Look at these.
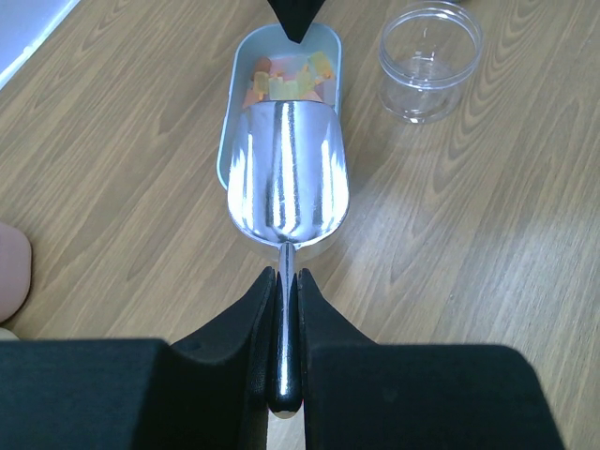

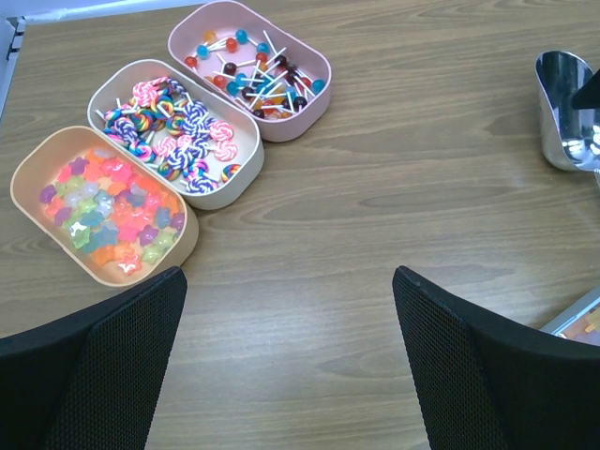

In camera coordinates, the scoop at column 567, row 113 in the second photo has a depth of 335 mm.
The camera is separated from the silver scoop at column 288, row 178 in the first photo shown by 167 mm.
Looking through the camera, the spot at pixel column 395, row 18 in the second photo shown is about 444 mm away.
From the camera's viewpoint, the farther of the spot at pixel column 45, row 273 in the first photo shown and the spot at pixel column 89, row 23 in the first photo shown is the spot at pixel column 89, row 23 in the first photo shown.
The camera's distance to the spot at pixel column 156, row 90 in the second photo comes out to 394 mm.
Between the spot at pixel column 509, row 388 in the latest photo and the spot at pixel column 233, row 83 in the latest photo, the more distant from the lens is the spot at pixel column 233, row 83 in the latest photo.
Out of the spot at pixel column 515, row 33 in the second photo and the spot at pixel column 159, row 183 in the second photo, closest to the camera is the spot at pixel column 159, row 183 in the second photo.
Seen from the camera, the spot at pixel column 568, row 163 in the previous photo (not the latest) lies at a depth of 314 mm.
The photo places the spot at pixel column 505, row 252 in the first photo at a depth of 298 mm.
